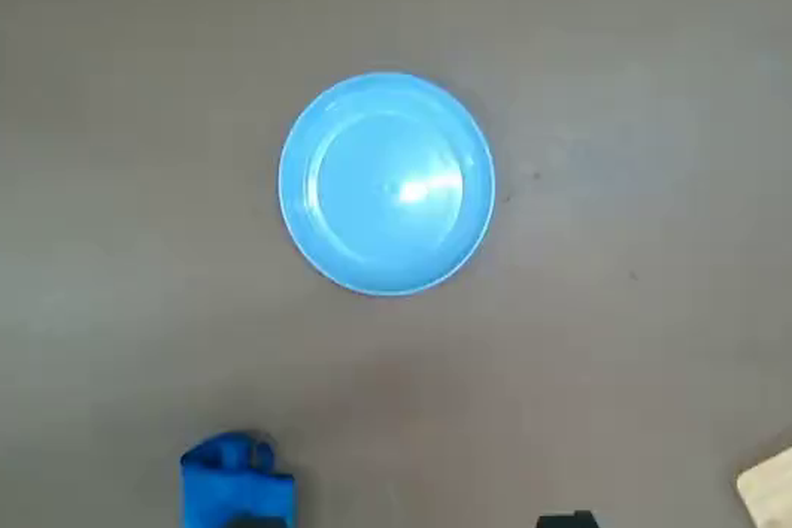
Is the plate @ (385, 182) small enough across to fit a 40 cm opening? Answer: Yep
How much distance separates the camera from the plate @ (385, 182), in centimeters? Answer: About 54.3 cm
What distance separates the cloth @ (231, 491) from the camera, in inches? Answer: About 22.3 in
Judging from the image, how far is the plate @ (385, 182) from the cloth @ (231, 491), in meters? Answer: About 0.335 m
